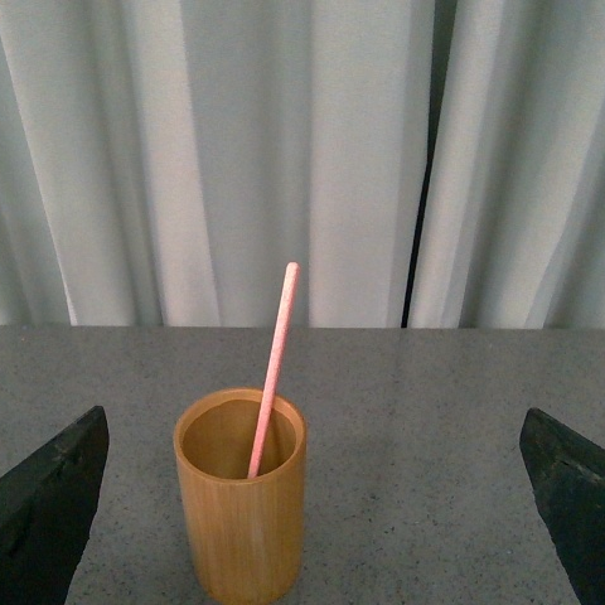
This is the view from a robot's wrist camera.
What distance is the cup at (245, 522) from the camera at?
28.8 cm

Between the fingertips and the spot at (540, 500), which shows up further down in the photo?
the spot at (540, 500)

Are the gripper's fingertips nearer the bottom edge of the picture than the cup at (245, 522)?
no

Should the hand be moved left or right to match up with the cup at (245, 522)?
left

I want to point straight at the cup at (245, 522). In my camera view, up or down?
down

